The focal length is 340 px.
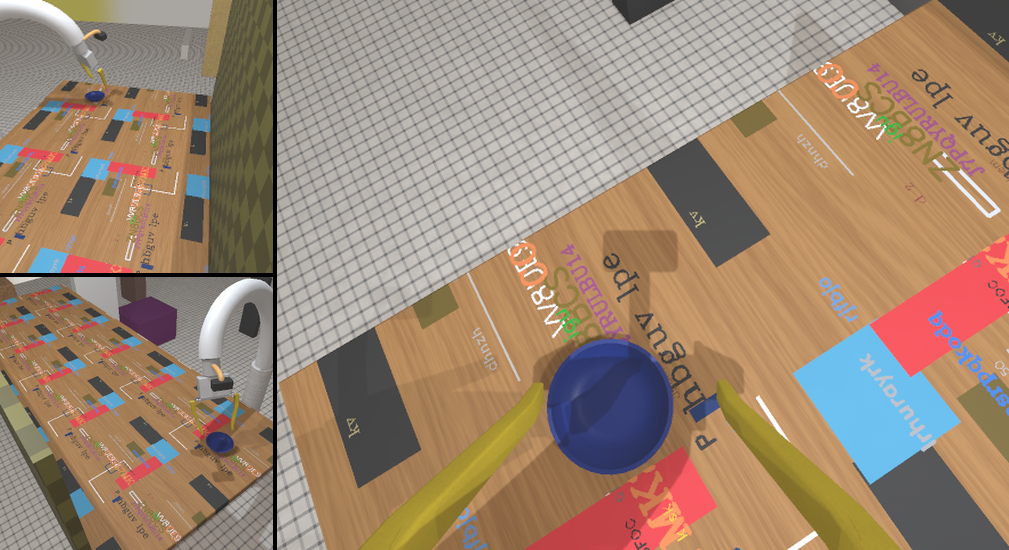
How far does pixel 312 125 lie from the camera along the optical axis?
1.38 meters

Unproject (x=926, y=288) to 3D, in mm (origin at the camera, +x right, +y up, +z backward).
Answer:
(212, -10, -256)

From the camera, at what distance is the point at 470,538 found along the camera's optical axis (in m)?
0.24

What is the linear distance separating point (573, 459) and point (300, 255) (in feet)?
5.19

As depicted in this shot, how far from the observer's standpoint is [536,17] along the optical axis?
1.43 m

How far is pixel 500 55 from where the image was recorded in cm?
139.4

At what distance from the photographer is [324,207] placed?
1.28m

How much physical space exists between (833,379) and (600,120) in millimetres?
1264

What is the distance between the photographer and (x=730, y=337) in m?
0.26

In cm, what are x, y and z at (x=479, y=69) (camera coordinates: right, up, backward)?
(-66.0, 83.2, -138.5)

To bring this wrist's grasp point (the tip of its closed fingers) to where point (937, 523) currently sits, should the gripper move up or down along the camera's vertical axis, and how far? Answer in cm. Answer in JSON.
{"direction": "down", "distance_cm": 10.2}

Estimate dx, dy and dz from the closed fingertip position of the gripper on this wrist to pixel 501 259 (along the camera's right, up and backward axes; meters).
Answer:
(-0.112, 0.071, -0.115)

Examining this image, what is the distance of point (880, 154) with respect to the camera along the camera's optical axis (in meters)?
0.28

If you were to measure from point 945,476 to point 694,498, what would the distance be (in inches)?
6.54

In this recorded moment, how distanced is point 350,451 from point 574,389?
0.18 meters

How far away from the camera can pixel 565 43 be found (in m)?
1.39

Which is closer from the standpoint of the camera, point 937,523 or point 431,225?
point 937,523

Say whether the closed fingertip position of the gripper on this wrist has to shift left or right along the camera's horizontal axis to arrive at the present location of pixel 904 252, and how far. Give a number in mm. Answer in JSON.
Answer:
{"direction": "right", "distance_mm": 208}

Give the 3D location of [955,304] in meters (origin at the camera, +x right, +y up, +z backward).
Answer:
(0.230, -0.021, -0.252)

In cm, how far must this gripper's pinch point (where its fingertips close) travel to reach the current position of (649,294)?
10.9

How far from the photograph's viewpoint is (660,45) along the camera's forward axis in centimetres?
134.8

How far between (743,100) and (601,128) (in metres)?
0.54

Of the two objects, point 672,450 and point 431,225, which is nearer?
point 672,450

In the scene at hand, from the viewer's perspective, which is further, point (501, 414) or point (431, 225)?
point (431, 225)

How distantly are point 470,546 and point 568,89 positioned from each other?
56.25 inches
